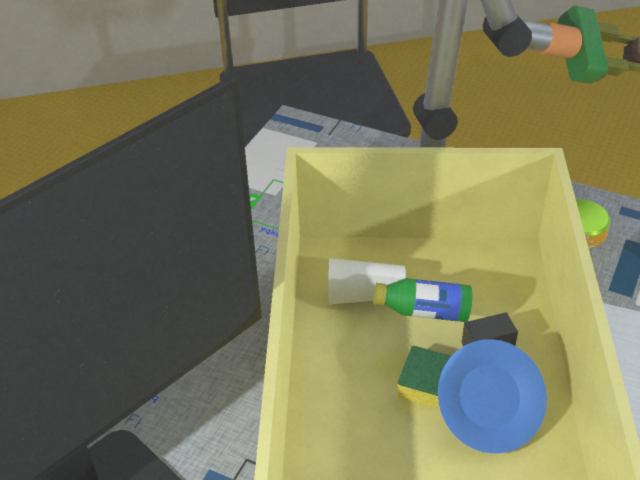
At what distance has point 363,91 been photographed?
2.418 meters

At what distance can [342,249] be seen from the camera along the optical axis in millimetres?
1418

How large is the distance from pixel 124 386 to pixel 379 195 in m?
0.536

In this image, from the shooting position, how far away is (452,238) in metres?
1.430

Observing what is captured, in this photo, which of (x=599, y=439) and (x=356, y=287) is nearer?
(x=599, y=439)

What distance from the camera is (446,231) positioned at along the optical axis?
4.669ft

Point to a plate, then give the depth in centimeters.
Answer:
(492, 396), 115.9 centimeters

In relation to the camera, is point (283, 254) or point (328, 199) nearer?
point (283, 254)

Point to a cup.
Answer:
(359,279)

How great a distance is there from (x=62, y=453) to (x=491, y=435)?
51.8 centimetres

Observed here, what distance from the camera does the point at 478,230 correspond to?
4.657ft

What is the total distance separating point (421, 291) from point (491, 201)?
24.0 cm

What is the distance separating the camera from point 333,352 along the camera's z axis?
1.267 m

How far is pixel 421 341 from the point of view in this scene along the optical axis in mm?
1278

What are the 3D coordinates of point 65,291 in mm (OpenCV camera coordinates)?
(-241, 49, 863)

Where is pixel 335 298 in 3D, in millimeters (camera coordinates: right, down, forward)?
(22, 83, 1298)

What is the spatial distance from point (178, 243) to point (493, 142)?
2.195 meters

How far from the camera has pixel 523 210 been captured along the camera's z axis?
1.388 meters

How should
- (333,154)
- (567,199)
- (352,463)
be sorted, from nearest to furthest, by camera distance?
(352,463), (567,199), (333,154)
